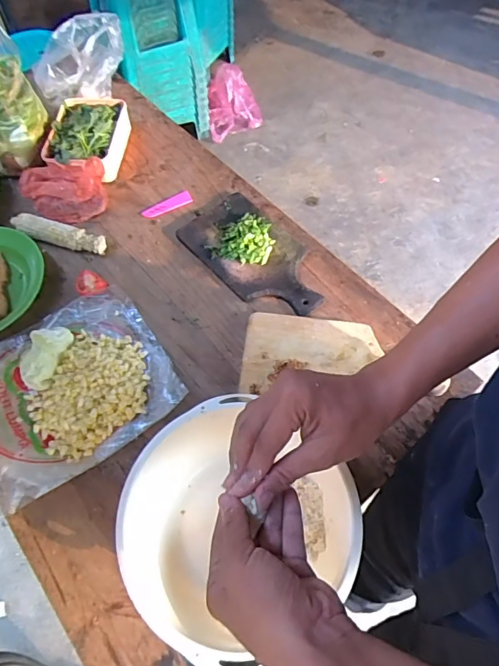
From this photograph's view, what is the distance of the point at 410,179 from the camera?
6.314 ft

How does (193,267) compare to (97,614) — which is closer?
(97,614)

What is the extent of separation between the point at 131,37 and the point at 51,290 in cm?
128.9

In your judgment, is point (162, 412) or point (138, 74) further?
point (138, 74)

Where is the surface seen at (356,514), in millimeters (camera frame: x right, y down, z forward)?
(108, 182, 457)

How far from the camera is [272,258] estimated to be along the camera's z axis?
73.2 centimetres

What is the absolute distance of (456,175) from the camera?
1.93 meters

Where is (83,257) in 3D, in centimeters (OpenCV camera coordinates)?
(-27.5, -12.5, 75.4)

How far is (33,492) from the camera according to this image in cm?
56.4

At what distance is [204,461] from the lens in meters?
0.57

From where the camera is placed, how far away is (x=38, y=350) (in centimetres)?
61.8

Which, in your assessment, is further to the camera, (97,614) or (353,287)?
(353,287)

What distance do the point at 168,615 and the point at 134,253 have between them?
53.1 cm

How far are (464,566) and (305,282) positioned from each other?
0.44 metres

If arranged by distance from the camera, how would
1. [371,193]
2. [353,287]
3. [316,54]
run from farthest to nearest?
1. [316,54]
2. [371,193]
3. [353,287]

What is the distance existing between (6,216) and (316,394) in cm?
69.7

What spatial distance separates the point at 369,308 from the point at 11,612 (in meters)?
1.20

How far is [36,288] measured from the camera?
2.234ft

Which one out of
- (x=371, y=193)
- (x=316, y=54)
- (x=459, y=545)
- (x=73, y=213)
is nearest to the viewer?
(x=459, y=545)

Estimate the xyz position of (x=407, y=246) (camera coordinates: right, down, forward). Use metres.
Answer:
(0.600, -0.328, 1.735)

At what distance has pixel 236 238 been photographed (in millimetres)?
741

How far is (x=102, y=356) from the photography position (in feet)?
2.11

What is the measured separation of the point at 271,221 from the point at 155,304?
24.2 centimetres
